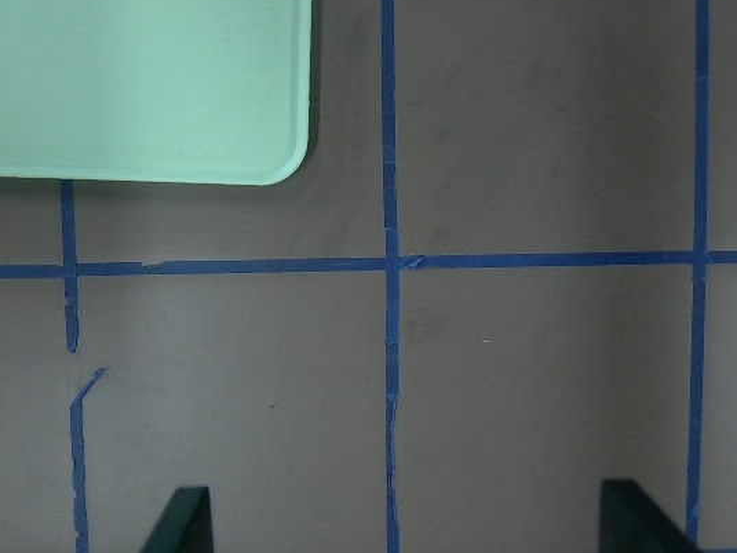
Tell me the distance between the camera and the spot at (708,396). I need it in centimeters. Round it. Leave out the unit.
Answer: 51
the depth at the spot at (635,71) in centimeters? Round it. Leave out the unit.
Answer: 48
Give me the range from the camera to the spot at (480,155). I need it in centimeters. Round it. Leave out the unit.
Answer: 49
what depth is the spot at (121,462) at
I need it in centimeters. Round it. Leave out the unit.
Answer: 50
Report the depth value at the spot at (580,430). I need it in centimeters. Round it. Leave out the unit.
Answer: 51
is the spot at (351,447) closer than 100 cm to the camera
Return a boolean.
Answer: true
